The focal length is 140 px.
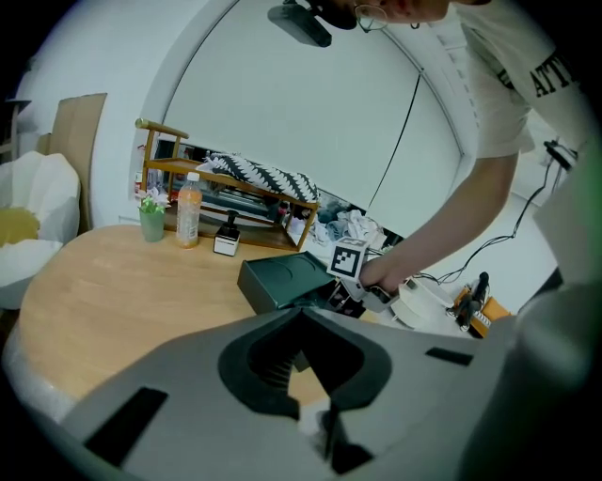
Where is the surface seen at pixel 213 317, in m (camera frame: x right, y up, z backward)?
(-0.181, -0.155, -0.240)

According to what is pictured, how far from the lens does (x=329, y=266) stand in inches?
11.03

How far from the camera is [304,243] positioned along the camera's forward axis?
1.038 m

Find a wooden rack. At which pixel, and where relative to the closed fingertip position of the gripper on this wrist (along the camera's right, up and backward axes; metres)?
[227, 201], offset (-0.597, 0.362, -0.902)

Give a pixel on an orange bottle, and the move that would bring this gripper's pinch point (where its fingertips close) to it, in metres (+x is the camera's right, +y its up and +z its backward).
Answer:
(188, 210), offset (-0.312, 0.134, -0.206)

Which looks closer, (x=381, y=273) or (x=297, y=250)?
(x=381, y=273)

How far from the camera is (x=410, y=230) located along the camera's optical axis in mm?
1793

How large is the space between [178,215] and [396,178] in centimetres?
172.5

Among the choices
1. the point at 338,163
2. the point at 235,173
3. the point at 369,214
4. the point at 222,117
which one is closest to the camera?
the point at 235,173

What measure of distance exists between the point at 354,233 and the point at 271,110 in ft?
3.639

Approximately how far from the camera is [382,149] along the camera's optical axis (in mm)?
1054

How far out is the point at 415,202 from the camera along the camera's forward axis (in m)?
1.544

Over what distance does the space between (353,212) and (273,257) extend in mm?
1069

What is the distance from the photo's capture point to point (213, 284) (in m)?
0.312

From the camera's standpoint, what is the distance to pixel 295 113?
744 mm

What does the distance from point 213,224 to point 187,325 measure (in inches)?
21.63

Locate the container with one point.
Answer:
(281, 279)

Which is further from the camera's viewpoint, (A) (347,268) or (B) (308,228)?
(B) (308,228)

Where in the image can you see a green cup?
(150, 224)

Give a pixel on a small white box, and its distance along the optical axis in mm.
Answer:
[227,242], 408 mm

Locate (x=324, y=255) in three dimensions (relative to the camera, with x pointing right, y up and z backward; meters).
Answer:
(0.164, -0.109, -1.074)

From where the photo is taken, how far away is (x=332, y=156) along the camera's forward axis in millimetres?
965
